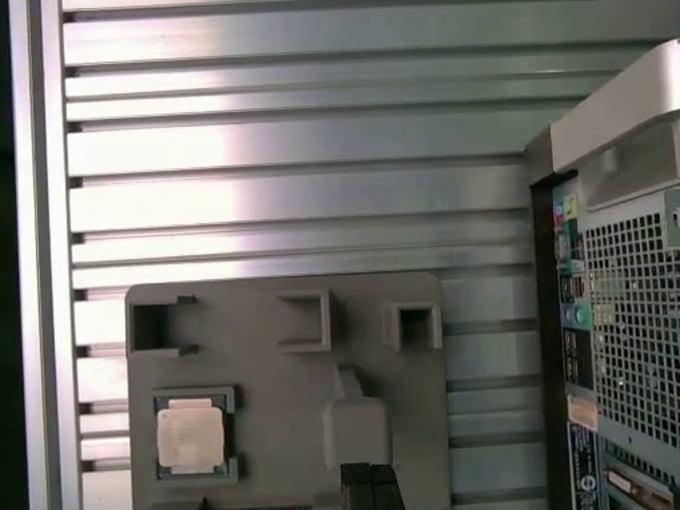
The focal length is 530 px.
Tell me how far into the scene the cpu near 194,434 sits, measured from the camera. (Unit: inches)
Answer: 13.5 inches
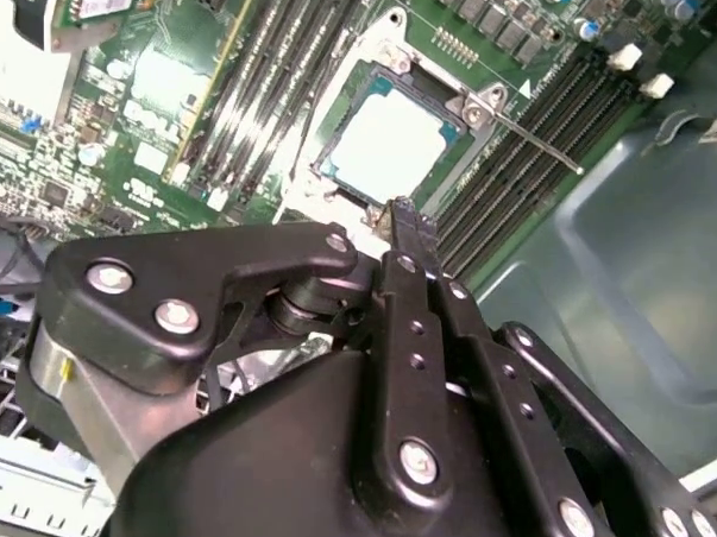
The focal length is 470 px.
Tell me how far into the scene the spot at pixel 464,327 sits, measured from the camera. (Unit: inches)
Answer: 4.3 inches
